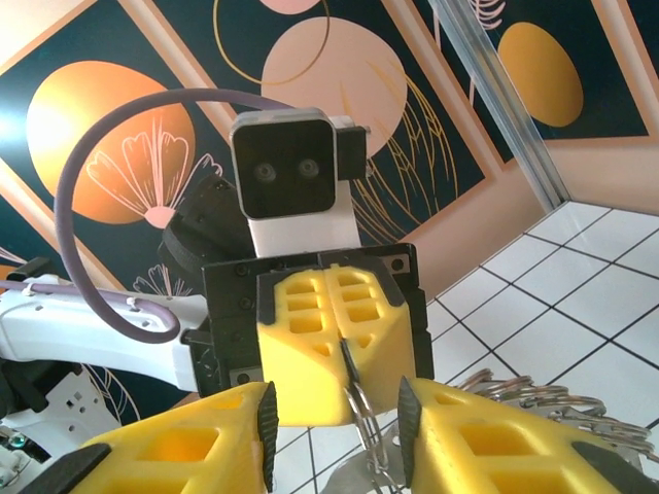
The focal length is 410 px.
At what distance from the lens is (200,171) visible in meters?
0.697

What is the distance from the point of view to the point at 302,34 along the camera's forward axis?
669 mm

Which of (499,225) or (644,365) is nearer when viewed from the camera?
(644,365)

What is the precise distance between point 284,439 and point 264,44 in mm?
656

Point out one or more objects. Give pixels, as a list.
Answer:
- chain (362, 414)

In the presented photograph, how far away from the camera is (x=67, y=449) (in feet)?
1.277

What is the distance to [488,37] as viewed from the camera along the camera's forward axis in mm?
674

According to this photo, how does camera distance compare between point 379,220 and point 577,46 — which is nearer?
point 577,46

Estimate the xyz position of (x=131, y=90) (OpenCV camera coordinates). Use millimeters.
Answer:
(-319, -260, 651)

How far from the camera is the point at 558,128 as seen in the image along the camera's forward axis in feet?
2.197

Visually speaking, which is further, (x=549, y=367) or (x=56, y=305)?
(x=549, y=367)

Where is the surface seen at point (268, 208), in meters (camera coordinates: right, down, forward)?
(-0.027, -0.019, 0.179)

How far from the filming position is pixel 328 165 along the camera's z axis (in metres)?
0.174

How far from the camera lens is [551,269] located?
1.996 feet

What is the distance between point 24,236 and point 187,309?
0.552 m

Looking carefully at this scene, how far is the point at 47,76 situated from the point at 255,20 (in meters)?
0.337

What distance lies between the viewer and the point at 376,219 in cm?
76.1

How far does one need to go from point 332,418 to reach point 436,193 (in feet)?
2.292
